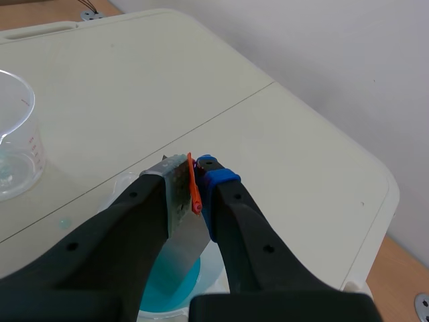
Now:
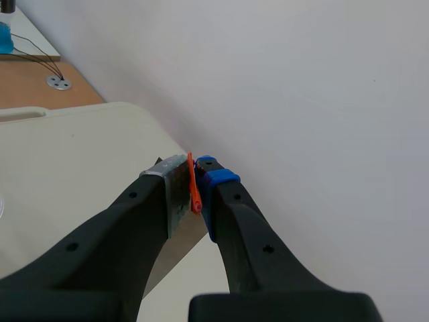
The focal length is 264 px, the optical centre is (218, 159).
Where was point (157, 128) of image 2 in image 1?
[206, 32]
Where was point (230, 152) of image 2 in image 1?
[297, 54]
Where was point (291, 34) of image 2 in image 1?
out of view
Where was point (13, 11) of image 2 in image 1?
out of view
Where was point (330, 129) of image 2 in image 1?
out of view
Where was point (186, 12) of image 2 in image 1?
out of view
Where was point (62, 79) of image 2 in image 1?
[96, 13]
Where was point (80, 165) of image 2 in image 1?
[125, 75]
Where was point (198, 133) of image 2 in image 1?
[254, 38]
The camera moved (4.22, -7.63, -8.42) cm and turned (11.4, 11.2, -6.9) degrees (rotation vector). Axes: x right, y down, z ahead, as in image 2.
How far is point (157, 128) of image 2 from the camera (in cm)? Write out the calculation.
Same point in image 1: (206, 32)
Lens distortion: small
With the camera's turn undone = (206, 32) rotated by (-11.4, -11.2, 6.9) degrees = (168, 86)
Parallax in y = 86 − 128 = -42 px
Pixels from centre = 86 − 159 = -73 px
Depth = (focal length × move down − pixels from centre × move ahead) ÷ parallax = (264 × (-7.63) − (-73) × (-8.42)) ÷ (-42) = (-2014.32 − 614.66) ÷ (-42) = -2628.98 ÷ (-42) = 62.6 cm
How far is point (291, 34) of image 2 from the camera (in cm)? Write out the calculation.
Same point in image 1: out of view, so can't triangulate
Depth ≈ 54.4 cm
